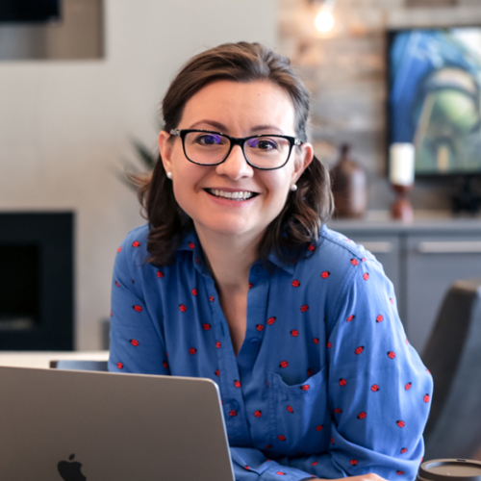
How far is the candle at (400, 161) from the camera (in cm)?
326.2
